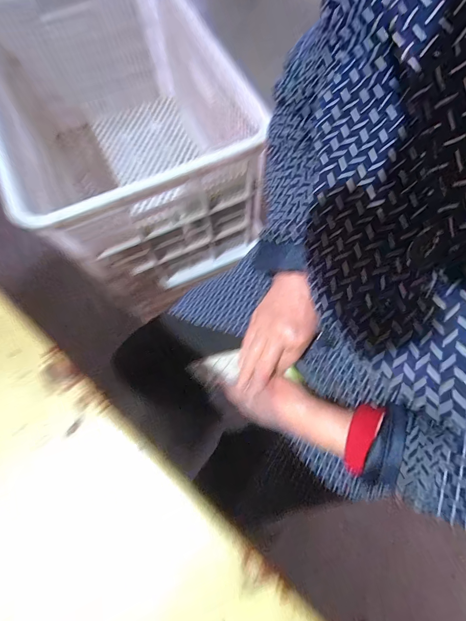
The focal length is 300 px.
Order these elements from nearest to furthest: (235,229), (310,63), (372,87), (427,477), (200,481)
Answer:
1. (372,87)
2. (427,477)
3. (310,63)
4. (200,481)
5. (235,229)

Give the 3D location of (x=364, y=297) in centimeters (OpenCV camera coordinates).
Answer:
(8.2, -0.8, 18.3)

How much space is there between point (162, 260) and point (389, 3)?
0.546m

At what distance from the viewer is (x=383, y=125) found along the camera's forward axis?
0.638 feet

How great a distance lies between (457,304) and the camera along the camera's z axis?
154mm

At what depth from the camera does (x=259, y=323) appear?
1.135ft

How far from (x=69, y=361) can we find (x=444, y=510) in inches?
13.81

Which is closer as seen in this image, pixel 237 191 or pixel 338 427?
pixel 338 427

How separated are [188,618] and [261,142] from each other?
55.3 cm

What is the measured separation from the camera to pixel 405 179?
0.180 metres

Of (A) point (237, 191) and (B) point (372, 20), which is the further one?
(A) point (237, 191)

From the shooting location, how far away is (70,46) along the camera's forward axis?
29.94 inches

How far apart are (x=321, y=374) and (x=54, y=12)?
3.198 feet

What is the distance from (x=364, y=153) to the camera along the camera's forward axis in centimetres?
19.9

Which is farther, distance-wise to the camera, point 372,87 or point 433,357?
point 372,87

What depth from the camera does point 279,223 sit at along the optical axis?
1.116 ft

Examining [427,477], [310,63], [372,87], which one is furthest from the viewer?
[310,63]

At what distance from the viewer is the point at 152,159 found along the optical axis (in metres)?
0.869

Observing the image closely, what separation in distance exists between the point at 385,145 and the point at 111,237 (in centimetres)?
45.8

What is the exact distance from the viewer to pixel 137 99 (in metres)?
0.882

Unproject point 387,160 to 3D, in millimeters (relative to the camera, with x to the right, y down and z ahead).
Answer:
(100, -97, 190)

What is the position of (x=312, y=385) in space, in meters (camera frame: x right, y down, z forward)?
(0.104, 0.096, 0.378)
